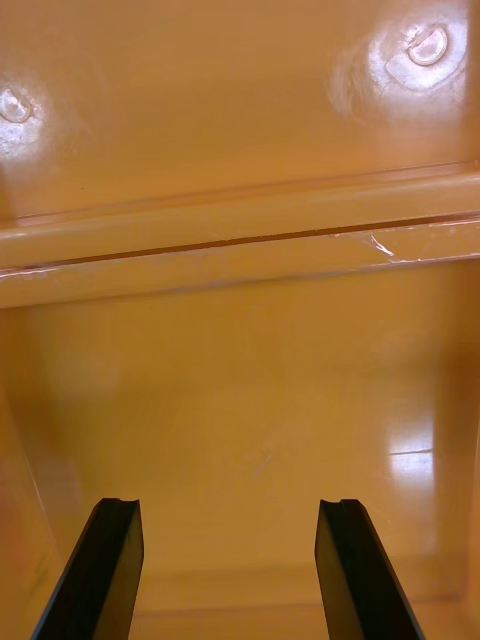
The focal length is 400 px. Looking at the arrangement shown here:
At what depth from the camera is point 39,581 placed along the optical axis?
272mm

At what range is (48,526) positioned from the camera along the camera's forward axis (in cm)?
28.4

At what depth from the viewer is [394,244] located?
0.154 metres

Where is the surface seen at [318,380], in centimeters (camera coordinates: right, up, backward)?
(5.4, -3.8, -24.5)

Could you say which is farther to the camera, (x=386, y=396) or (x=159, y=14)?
(x=386, y=396)

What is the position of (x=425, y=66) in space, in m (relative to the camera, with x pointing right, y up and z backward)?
(0.096, 0.125, -0.192)

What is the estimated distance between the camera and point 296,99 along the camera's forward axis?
19.8 centimetres

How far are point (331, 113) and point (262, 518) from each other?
0.261 meters

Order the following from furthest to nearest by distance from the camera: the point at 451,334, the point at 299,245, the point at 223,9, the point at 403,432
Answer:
the point at 403,432 > the point at 451,334 > the point at 223,9 > the point at 299,245

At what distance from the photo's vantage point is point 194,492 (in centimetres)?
27.4

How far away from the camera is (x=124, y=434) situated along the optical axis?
260mm

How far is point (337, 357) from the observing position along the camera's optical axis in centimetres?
24.0

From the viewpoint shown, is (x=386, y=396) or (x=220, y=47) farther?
(x=386, y=396)

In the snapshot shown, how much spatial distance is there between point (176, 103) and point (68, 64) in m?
0.056

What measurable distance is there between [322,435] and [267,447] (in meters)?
0.037

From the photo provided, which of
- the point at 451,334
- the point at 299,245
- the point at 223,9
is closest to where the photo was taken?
the point at 299,245

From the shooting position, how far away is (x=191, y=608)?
308 mm

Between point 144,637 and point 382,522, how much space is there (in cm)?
20.0

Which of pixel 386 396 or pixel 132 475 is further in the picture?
pixel 132 475

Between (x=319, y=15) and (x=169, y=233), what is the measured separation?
13.3cm

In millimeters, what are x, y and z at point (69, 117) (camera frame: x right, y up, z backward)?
(-84, 104, -202)

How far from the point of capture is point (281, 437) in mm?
258

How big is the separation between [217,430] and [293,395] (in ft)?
0.180
